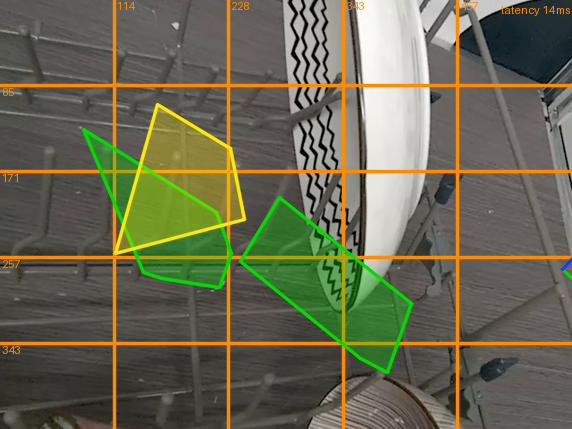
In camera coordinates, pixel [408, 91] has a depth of 202 mm.
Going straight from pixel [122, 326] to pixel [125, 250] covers 46 mm.
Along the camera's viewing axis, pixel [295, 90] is 367 mm out.
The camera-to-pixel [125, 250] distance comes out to 355 mm.
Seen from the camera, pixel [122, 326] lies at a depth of 332 mm.
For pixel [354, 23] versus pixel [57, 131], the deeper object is pixel [57, 131].
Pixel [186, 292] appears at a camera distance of 352 mm.
